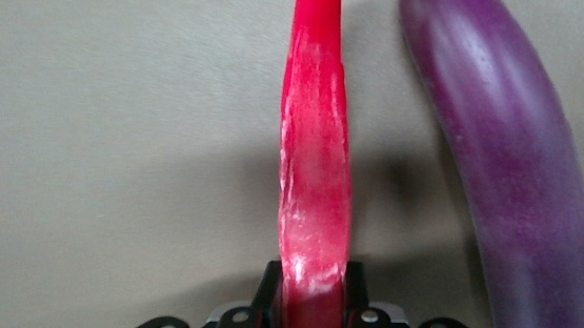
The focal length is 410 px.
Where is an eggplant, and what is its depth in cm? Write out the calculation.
Pixel: (495, 99)
Opposite edges: (464, 185), (576, 152)
Apparent span = √((576 - 464)² + (185 - 152)²) = 117 px
Physical span ≈ 3.9 cm
Depth = focal length · physical span / apparent span = 410 · 3.9 / 117 = 13.7 cm
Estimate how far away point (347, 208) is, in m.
0.14
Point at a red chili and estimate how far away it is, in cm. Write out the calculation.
Pixel: (314, 212)
Opposite edges: (281, 149), (347, 150)
Apparent span = √((347 - 281)² + (150 - 149)²) = 66 px
Physical span ≈ 2.2 cm
Depth = focal length · physical span / apparent span = 410 · 2.2 / 66 = 13.7 cm
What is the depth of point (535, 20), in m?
0.17
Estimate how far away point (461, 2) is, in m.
0.13
